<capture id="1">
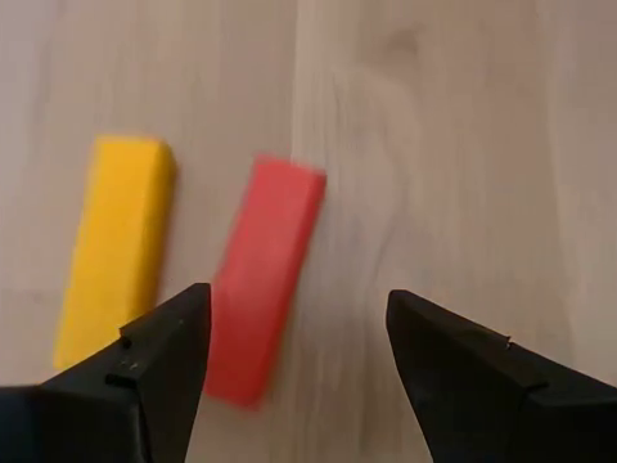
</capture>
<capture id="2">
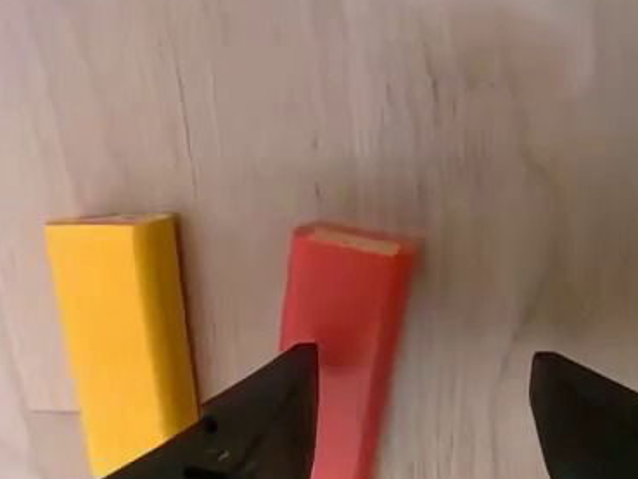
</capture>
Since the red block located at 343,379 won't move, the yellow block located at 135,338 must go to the right in the image to meet it.
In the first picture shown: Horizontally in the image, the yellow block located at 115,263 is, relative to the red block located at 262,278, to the left.
